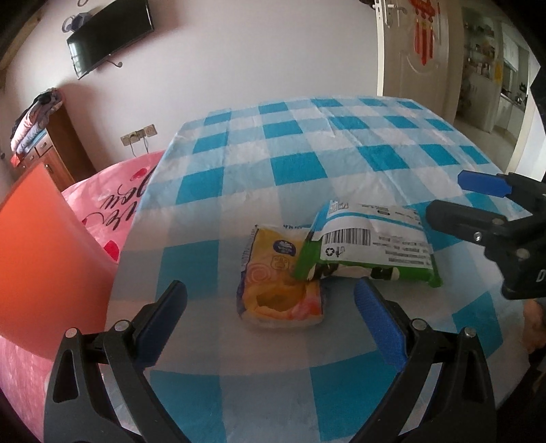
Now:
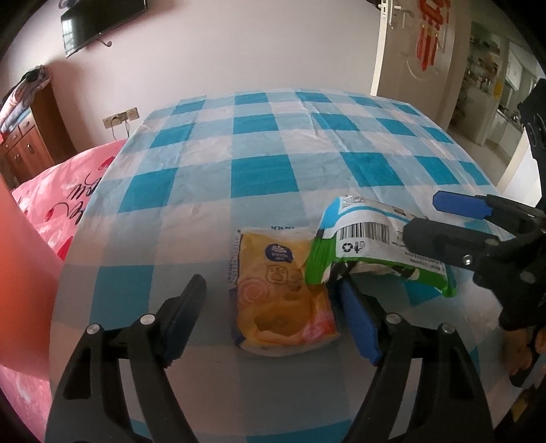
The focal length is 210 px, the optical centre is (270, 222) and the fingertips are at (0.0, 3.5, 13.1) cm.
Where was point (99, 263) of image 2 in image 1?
[164, 245]
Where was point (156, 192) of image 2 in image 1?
[209, 186]
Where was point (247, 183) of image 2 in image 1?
[287, 174]
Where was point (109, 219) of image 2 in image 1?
[167, 210]
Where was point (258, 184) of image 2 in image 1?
[296, 175]
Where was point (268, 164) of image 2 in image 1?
[300, 160]
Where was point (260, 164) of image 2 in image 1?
[294, 160]
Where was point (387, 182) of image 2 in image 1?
[396, 166]
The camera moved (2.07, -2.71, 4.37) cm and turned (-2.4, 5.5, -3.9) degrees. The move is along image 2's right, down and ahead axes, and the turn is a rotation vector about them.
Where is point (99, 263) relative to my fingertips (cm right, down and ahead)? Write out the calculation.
Same point in image 1: (164, 245)
Lens distortion: too large to triangulate
Estimated depth ≈ 12.7 cm
Right of the camera ≈ -14.0 cm
Down from the camera ≈ 3.4 cm
From the fingertips = (right, down, depth) - fingertips = (-14.0, 3.4, 12.7) - (0.0, 3.5, 13.1) = (-14.0, -0.1, -0.4) cm
Is that point where the fingertips would close? no
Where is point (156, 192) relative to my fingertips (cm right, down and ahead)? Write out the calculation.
Same point in image 1: (209, 186)
Lens distortion: too large to triangulate
Estimated depth ≈ 17.5 cm
Right of the camera ≈ -10.7 cm
Down from the camera ≈ -2.9 cm
From the fingertips = (right, down, depth) - fingertips = (-10.7, -2.9, 17.5) - (0.0, 3.5, 13.1) = (-10.7, -6.4, 4.4) cm
Is that point where the fingertips would close? no
